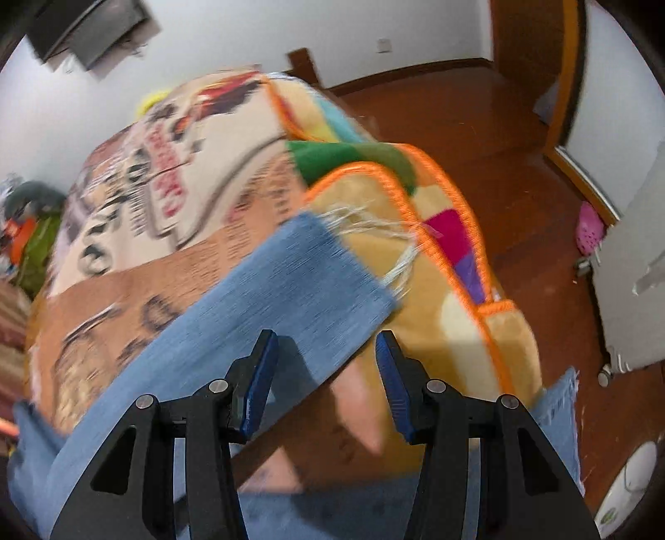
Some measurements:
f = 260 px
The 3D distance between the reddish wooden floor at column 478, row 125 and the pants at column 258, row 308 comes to 126.5 centimetres.
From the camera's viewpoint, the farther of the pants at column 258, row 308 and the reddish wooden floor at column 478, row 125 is the reddish wooden floor.
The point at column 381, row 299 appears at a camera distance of 14.1 centimetres.
